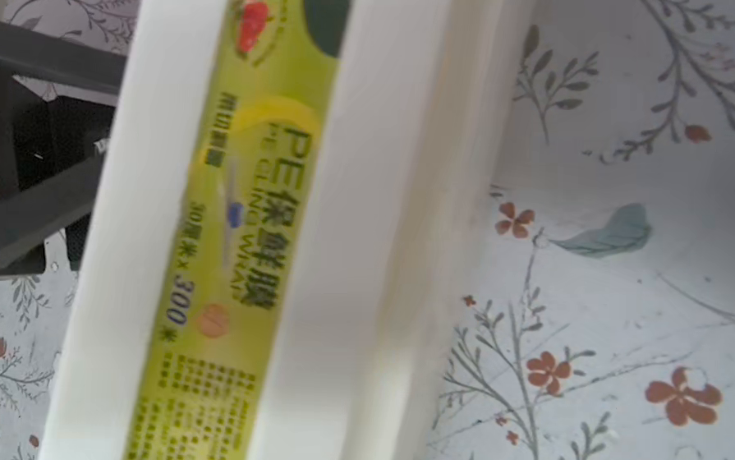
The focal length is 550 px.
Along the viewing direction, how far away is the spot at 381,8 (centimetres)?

10.5 centimetres

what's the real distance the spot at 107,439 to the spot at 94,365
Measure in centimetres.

1.3 centimetres

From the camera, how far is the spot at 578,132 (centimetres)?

22.1 centimetres

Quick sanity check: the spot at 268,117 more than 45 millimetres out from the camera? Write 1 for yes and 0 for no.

1

